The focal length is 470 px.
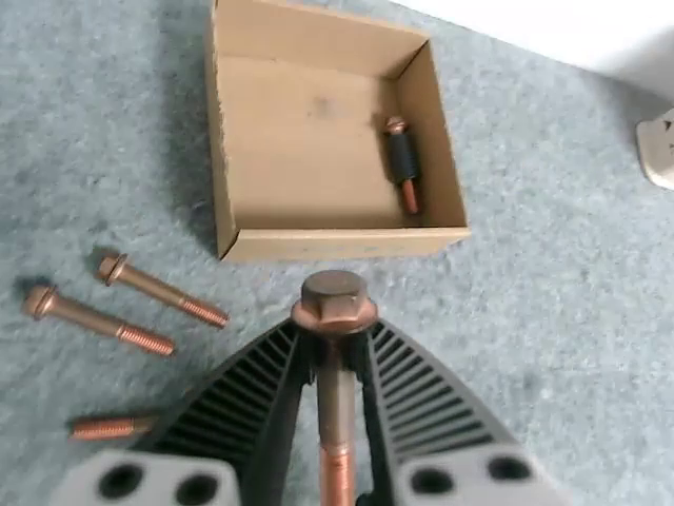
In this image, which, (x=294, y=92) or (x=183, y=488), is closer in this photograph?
(x=183, y=488)

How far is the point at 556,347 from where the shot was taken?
375 millimetres

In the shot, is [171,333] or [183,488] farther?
[171,333]

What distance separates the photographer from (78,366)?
243mm

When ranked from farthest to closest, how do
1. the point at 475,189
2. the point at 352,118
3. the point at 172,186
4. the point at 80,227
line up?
1. the point at 475,189
2. the point at 352,118
3. the point at 172,186
4. the point at 80,227

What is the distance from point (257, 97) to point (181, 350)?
0.17 m

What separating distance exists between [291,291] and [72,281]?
0.397ft

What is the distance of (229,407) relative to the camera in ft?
0.31

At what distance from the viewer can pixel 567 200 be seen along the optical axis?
0.43 m

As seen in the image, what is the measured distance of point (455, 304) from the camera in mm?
348

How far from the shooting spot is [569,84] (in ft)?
1.57

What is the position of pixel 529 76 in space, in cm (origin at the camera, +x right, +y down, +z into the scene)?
(18.4, -16.8, 45.7)

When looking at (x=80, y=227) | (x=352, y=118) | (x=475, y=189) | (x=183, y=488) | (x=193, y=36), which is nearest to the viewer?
(x=183, y=488)

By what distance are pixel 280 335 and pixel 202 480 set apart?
0.05 m

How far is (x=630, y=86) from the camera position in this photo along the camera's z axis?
1.721 ft

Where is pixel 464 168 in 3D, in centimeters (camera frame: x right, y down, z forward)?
(10.5, -6.9, 39.0)

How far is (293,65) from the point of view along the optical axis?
0.35 m

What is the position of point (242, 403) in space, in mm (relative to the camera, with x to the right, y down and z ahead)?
(-19, 30, 95)

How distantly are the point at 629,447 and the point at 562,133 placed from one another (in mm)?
279

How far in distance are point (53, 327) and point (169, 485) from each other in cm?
20.8

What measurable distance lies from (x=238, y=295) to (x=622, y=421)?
32.1 centimetres

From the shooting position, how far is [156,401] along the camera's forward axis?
25.2cm

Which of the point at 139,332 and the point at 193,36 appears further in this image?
the point at 193,36
